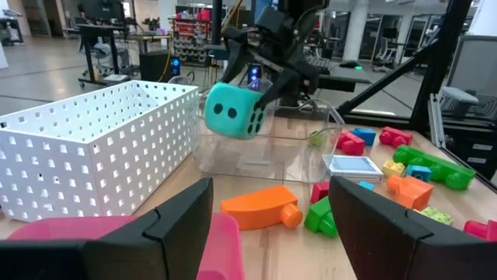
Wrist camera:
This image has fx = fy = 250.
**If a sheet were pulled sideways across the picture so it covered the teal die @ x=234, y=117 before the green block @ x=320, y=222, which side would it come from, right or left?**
left

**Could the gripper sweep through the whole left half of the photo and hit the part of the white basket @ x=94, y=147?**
yes

